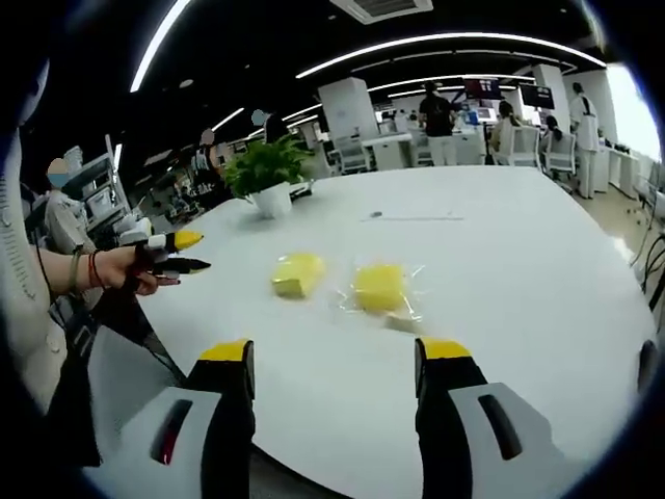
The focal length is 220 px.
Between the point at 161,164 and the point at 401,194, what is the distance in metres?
6.588

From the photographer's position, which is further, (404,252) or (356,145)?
(356,145)

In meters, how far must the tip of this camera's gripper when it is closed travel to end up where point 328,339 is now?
0.186

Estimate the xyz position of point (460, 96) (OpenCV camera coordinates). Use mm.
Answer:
(3356, -3962, 4075)

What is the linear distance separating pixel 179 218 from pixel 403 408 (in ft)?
21.490

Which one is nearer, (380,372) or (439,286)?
(380,372)

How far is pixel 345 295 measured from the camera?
0.368m

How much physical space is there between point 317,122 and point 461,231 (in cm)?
585.3

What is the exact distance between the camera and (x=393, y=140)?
113.27 inches

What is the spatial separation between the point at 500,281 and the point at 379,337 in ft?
0.711

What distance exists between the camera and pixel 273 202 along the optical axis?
2.779 ft

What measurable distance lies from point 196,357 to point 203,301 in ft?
0.615

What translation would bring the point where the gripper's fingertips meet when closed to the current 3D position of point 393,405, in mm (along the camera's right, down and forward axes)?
(52, 117, 56)

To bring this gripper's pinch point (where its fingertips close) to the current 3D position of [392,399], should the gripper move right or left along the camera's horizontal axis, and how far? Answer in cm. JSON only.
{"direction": "right", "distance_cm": 5.2}

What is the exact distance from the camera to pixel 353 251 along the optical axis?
0.490 m

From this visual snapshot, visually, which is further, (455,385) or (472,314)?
(472,314)

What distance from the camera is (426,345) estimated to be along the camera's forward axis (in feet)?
0.297

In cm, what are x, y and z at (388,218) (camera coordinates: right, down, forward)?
(14.8, -7.4, 58.7)

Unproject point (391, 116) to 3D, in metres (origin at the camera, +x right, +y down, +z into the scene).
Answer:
(1.592, -3.585, 5.211)

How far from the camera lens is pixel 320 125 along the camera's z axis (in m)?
5.245

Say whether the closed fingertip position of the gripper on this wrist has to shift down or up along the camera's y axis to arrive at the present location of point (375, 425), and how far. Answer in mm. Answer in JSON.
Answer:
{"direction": "down", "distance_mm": 131}

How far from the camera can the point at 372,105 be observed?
5200 millimetres

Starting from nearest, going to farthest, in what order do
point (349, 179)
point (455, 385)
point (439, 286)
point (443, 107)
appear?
point (455, 385) < point (439, 286) < point (349, 179) < point (443, 107)

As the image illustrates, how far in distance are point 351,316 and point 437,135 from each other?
278.7cm

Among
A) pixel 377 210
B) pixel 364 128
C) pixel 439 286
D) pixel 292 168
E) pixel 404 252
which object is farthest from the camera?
pixel 364 128

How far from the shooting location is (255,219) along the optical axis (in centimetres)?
97.1

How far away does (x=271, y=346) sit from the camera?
1.002 ft
